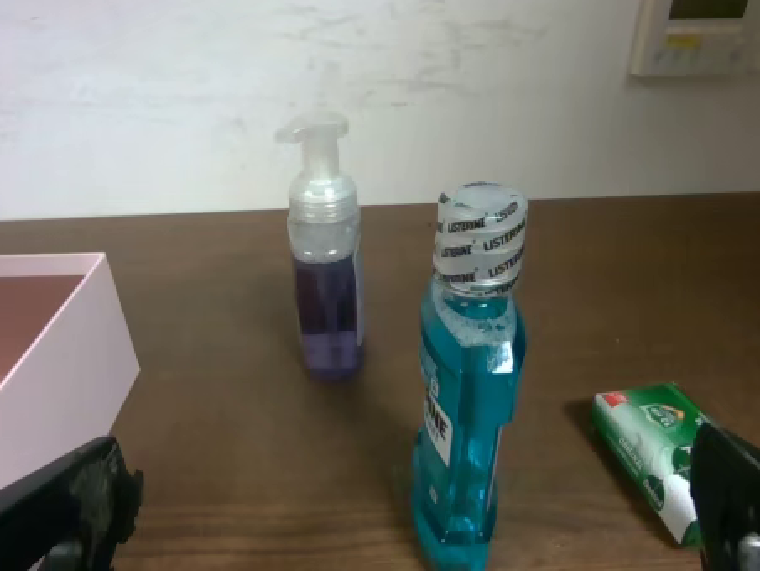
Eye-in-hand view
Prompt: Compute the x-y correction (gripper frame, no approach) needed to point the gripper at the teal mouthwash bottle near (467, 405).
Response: 2.9cm to the right and 5.5cm down

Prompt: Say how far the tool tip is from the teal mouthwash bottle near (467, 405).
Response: about 10.6cm

